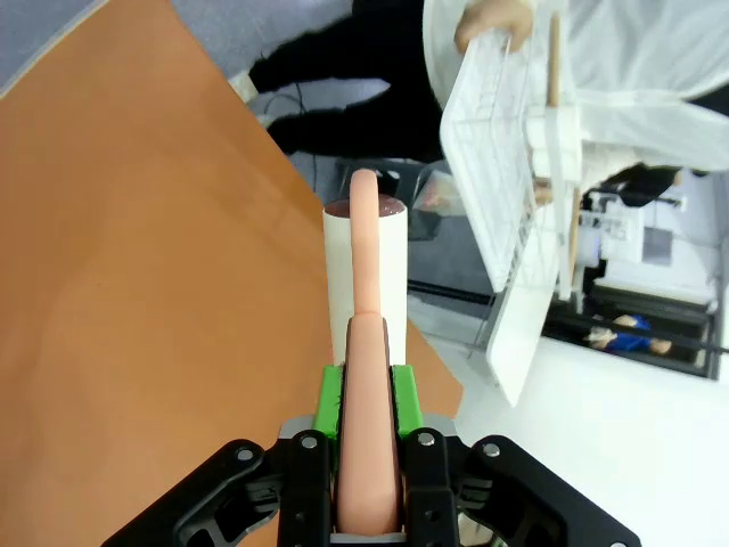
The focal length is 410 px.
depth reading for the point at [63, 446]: 31 cm
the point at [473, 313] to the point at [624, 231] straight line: 184 cm
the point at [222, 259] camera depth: 45 cm
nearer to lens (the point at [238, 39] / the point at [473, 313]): The point at [238, 39]
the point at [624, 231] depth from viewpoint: 287 cm
